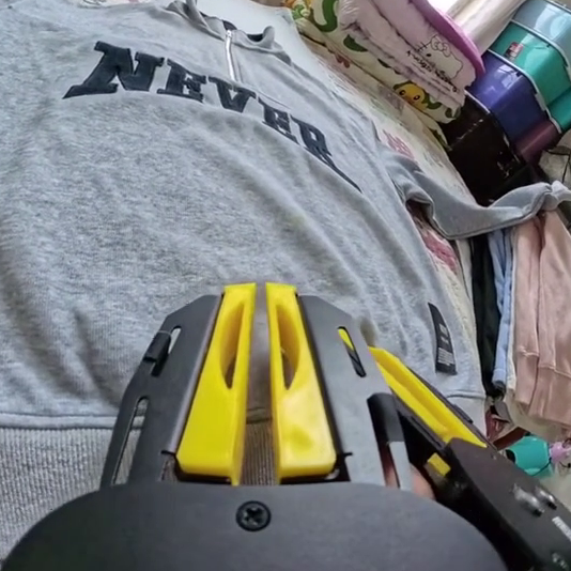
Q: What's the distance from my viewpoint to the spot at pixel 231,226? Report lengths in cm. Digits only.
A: 26.4
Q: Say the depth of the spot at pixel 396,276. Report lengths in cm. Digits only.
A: 38.7
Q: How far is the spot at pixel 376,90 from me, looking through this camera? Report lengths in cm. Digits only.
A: 127.5
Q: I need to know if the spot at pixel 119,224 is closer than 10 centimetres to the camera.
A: no
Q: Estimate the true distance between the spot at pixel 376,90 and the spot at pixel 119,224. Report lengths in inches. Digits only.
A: 60.3
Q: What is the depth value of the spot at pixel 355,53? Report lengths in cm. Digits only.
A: 119.9
